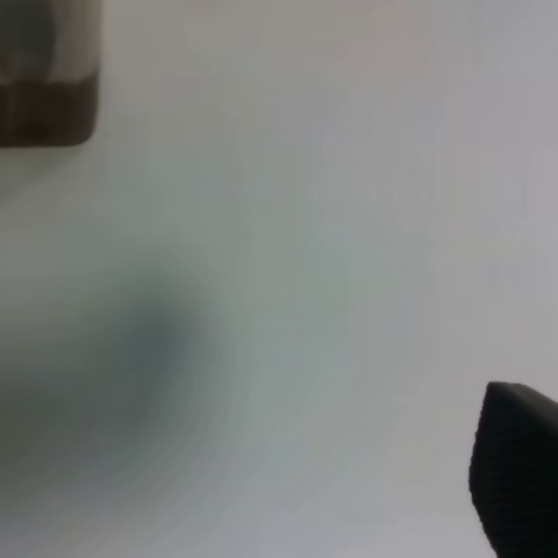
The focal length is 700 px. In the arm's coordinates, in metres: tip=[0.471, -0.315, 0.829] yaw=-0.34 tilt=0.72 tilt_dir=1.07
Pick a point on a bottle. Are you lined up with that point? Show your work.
Bottle: at (8, 70)
Going straight down, the gripper lands at: (163, 481)
Error right in the picture ≈ -0.042 m
Error up in the picture ≈ 0.092 m
Picture right, in the arm's axes = (cos(yaw), sin(yaw)) = (cos(-0.34), sin(-0.34)) = (0.943, -0.333)
Picture up, in the arm's axes = (-sin(yaw), cos(yaw)) = (0.333, 0.943)
Move = error right * picture right + error up * picture up = -0.042 * (0.943, -0.333) + 0.092 * (0.333, 0.943) = (-0.009, 0.101) m
New position = tip + move = (0.471, -0.315) + (-0.009, 0.101) = (0.462, -0.214) m
Length of the move = sqrt((-0.009)^2 + 0.101^2) = 0.101 m
Lined up (within 0.02 m)? 0.101 >= 0.02, so no
